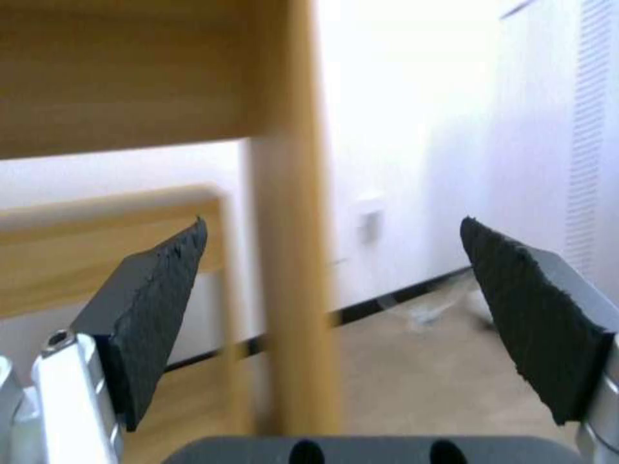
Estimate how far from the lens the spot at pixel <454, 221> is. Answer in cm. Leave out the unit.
151.2
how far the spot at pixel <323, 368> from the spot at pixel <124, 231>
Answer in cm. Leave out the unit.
34.4
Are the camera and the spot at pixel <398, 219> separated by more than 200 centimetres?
No.
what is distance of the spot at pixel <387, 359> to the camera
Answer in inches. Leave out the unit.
43.1
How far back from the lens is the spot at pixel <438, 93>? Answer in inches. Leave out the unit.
55.5
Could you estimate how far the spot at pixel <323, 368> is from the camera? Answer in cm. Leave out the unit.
46.6
